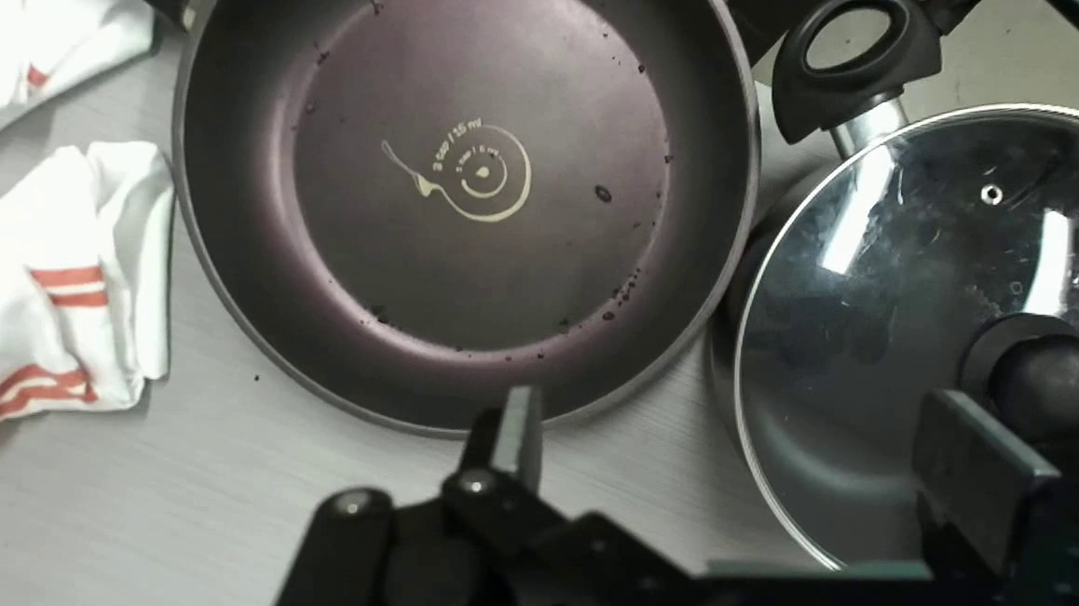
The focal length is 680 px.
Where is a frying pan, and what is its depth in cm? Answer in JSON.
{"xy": [474, 279], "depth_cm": 44.1}
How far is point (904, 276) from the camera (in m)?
0.350
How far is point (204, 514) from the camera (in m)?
0.449
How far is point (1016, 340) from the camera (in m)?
0.308
